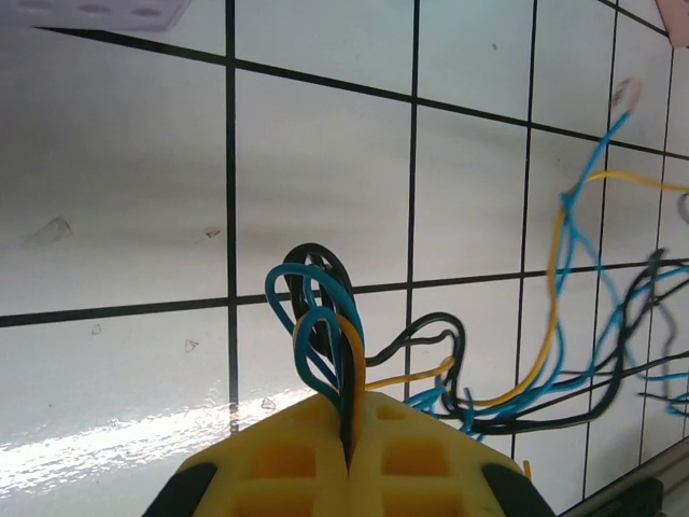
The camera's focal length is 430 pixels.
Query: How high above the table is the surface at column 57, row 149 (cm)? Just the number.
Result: 0.0
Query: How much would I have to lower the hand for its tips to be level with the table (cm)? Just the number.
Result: 10.4
